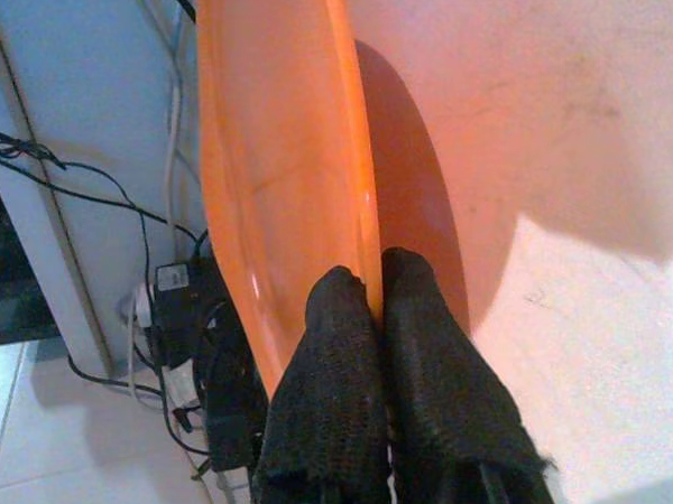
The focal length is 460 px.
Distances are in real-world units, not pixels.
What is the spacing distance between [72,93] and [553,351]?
45.6 centimetres

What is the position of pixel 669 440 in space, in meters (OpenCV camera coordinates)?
(0.072, 0.041, 0.096)

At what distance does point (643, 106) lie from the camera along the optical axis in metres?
0.095

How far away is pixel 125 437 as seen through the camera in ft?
2.014

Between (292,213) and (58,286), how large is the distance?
1.560 feet

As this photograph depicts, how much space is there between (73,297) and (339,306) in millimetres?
584

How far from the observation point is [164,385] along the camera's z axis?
1.710 ft

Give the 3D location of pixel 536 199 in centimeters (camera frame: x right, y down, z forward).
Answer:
(5.1, -1.3, 11.5)

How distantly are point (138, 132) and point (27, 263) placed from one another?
0.266m

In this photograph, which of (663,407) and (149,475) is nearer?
(663,407)

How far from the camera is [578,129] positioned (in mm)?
106

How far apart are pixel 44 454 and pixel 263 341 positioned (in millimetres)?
558

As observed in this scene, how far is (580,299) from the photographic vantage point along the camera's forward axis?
4.32 inches

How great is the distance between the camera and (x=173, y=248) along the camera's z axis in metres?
0.545

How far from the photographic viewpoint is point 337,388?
62 mm

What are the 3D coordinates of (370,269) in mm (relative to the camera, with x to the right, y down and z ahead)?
(6, 3, 82)

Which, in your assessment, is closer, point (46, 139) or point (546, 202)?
point (546, 202)

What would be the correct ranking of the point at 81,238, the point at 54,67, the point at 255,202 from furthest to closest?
the point at 81,238
the point at 54,67
the point at 255,202

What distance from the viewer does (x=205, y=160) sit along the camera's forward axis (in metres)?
0.272

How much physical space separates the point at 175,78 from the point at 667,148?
422mm

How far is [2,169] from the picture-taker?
0.422m

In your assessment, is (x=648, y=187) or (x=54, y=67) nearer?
(x=648, y=187)

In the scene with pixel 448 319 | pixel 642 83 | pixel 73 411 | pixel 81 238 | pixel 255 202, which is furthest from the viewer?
pixel 73 411
